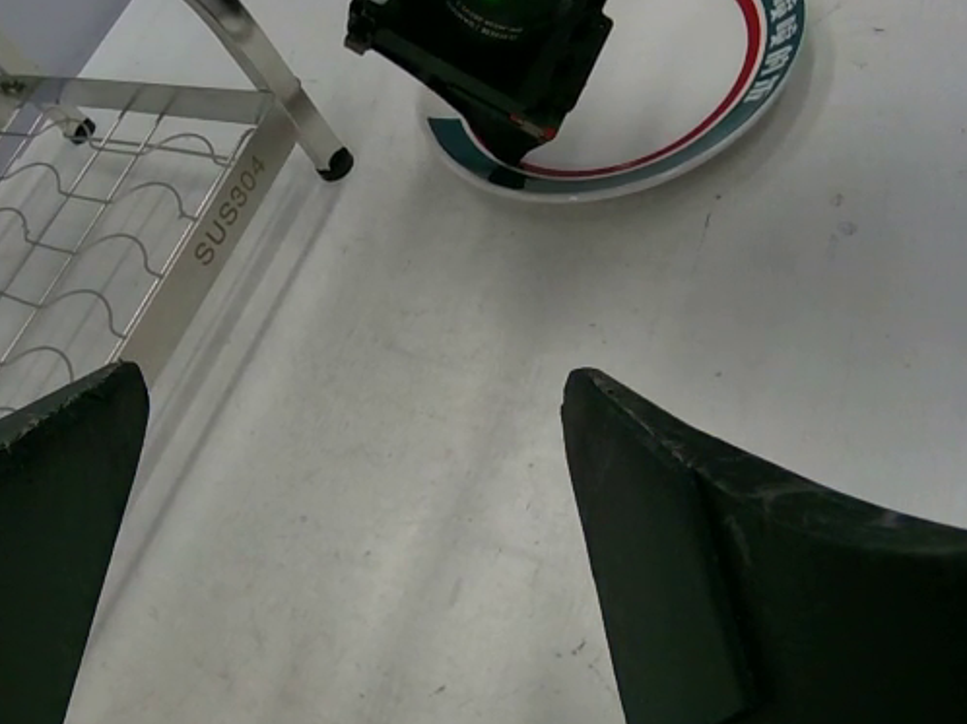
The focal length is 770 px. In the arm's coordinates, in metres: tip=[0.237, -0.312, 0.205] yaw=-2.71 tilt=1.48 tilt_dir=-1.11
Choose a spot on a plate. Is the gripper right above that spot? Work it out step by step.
Plate: pixel (709, 4)
Spot straight below the gripper: (559, 596)
Offset right in the image ≈ 0.123 m
Offset up in the image ≈ 0.289 m
Image right, in the arm's axes = (cos(yaw), sin(yaw)) = (cos(-2.71), sin(-2.71)) = (-0.908, -0.418)
Image up, in the arm's axes = (-sin(yaw), cos(yaw)) = (0.418, -0.908)
Move = offset right · image right + offset up · image up = 0.123 · (-0.908, -0.418) + 0.289 · (0.418, -0.908) = (0.009, -0.314) m
Target = tip + move = (0.237, -0.312) + (0.009, -0.314) = (0.246, -0.626) m
Length of the move = √(0.009² + (-0.314)²) = 0.314 m
Lined up (within 0.02 m)? 0.314 ≥ 0.02, so no
